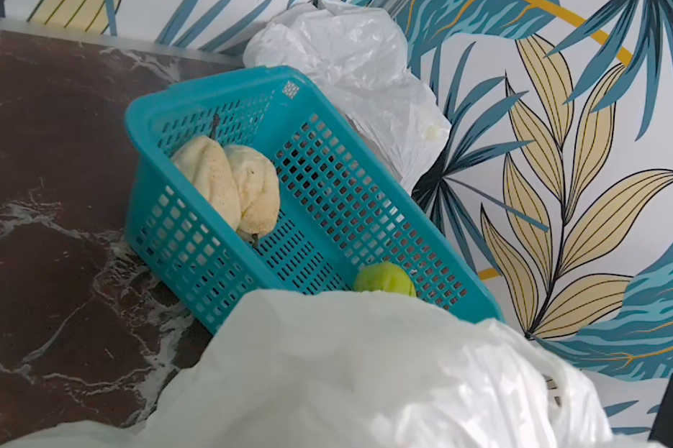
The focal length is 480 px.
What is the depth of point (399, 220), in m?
0.539
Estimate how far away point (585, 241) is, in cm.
76.1
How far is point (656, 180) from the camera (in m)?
0.704
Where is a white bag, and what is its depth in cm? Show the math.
Location: (344, 44)
Endpoints: (282, 12), (446, 141)
Apparent size = sqrt((446 - 282)**2 + (141 - 12)**2) = 209 px
Physical size ~ 28.5 cm
Distance from the camera = focal length * physical size / apparent size = 480 * 28.5 / 209 = 65.5 cm
